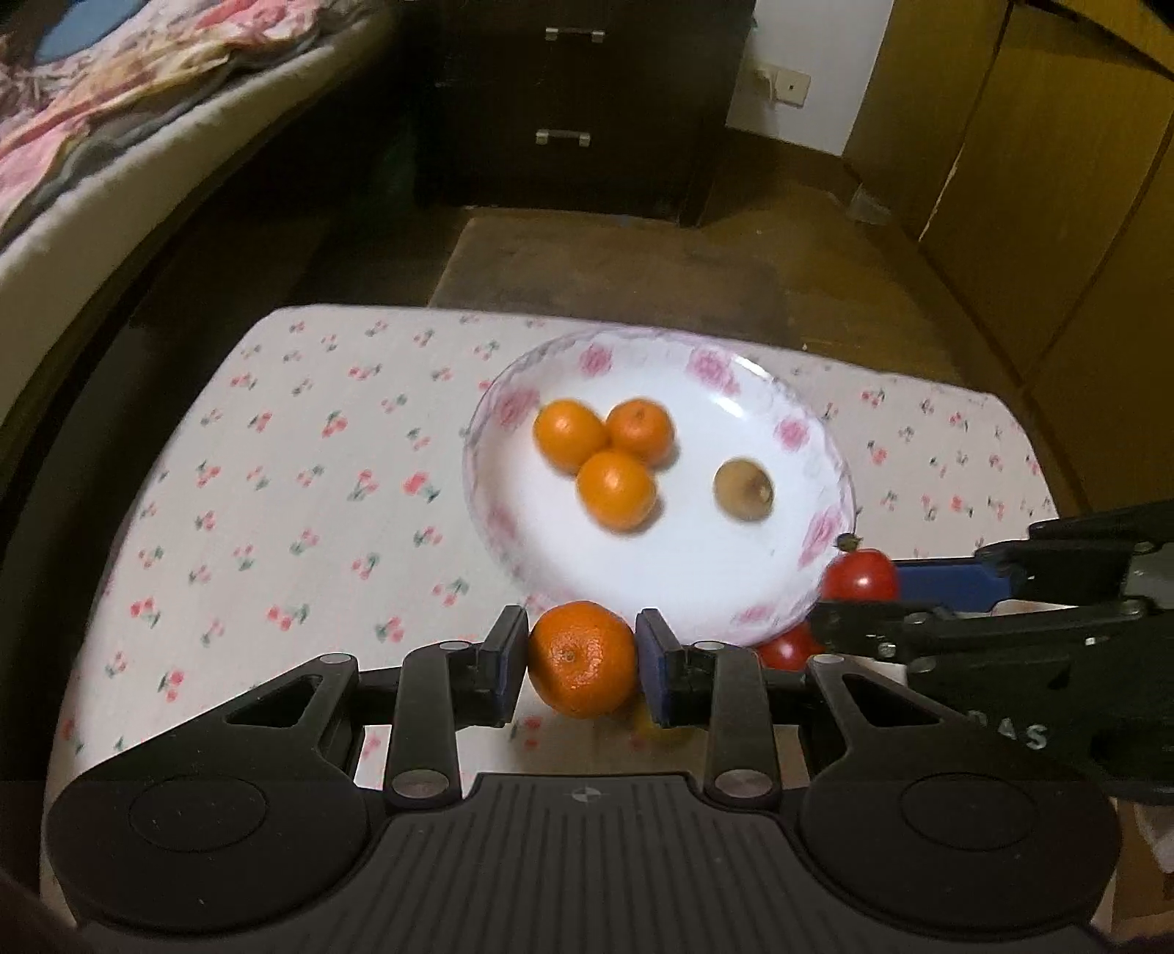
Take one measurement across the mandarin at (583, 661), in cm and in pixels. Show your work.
Physical size ≈ 3.3 cm
Opposite edges: (583, 601), (583, 718)
Size in the image = 718 - 601 = 117 px
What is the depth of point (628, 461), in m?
0.241
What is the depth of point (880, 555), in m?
0.174
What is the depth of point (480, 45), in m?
0.648
